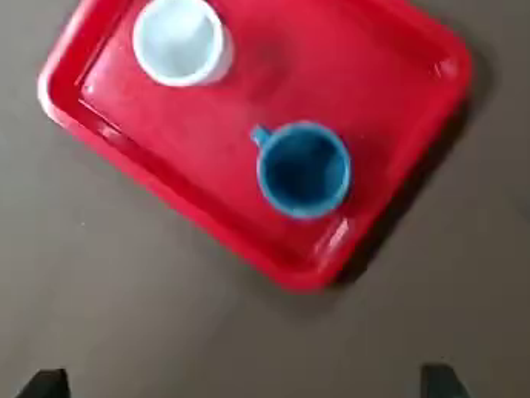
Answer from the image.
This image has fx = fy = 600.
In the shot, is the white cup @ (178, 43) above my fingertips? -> Yep.
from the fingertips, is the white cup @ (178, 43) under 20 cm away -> Nope.
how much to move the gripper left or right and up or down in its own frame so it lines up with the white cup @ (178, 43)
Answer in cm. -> left by 8.2, up by 11.4
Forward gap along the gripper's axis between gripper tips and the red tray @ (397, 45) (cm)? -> 39.5
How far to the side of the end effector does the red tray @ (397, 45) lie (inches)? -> right by 4.3
